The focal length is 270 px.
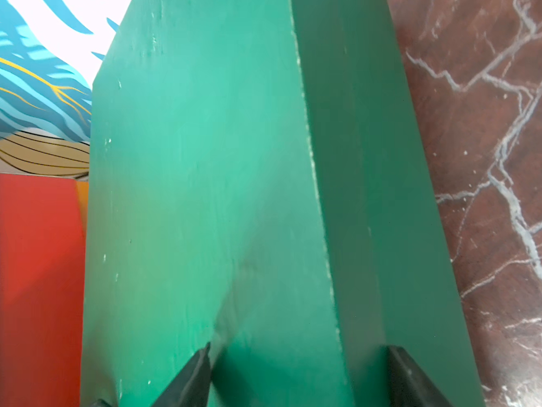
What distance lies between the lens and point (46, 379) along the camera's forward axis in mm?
281

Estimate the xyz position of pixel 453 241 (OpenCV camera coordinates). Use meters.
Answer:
(0.131, 0.025, 0.183)

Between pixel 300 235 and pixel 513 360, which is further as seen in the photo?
pixel 513 360

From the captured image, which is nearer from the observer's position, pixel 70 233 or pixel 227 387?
pixel 227 387

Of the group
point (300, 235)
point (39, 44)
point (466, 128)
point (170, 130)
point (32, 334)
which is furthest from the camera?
point (39, 44)

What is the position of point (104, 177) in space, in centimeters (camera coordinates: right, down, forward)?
(-13.8, -2.0, 24.4)

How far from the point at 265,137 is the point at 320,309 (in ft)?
0.172

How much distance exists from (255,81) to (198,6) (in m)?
0.067

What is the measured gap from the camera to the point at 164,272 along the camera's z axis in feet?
0.485

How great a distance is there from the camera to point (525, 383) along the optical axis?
0.501 ft

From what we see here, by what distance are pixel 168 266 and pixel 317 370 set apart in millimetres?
95

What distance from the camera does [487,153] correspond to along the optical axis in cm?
17.0

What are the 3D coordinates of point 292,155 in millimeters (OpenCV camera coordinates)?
(7, -13, 82)

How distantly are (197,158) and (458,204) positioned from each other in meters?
0.174

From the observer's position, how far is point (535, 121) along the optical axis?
154 millimetres

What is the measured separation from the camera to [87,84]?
1.615 ft

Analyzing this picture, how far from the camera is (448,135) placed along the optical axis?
0.187m

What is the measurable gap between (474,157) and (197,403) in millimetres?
204

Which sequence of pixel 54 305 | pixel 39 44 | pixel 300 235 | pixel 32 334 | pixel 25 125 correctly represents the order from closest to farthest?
pixel 300 235 → pixel 32 334 → pixel 54 305 → pixel 39 44 → pixel 25 125

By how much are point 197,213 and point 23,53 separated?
0.491 metres

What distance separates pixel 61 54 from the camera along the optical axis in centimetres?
45.2

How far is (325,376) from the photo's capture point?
7.4cm

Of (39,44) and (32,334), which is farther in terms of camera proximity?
(39,44)
